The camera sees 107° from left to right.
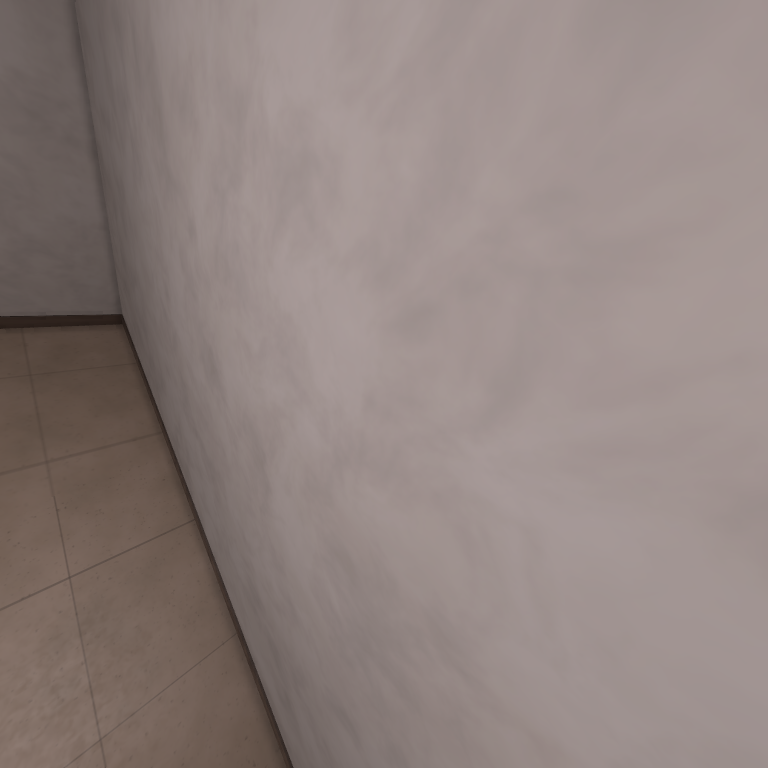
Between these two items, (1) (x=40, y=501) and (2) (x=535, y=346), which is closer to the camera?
(2) (x=535, y=346)

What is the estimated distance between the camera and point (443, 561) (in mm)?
335

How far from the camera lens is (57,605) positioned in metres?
1.170

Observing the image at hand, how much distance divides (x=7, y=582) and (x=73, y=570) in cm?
18.9

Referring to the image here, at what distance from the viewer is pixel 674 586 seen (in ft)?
0.627

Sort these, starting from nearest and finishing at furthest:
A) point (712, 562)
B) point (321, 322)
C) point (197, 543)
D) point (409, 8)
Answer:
point (712, 562) < point (409, 8) < point (321, 322) < point (197, 543)

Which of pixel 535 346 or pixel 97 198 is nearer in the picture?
pixel 535 346

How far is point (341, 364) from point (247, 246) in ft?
1.049

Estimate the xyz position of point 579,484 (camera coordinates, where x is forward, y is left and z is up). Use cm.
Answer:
(21.9, -15.2, -7.8)

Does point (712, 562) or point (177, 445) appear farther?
point (177, 445)

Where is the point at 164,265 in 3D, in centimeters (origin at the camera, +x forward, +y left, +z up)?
(95.4, 74.5, 40.2)

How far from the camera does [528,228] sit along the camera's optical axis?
0.208m

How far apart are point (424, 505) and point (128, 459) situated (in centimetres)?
198.0

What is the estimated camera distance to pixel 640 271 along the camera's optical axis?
0.172 meters

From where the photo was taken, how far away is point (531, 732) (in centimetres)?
29.7

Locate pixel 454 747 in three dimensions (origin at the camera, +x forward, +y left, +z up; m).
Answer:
(0.391, -0.098, -0.506)

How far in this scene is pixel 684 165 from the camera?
153 millimetres

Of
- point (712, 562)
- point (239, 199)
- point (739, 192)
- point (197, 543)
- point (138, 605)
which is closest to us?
point (739, 192)

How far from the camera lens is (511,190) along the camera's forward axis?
21.1 centimetres

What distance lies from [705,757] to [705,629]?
104 millimetres

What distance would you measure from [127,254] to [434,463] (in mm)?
1884

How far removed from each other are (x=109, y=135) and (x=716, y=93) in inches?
72.56

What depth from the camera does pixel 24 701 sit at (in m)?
1.007
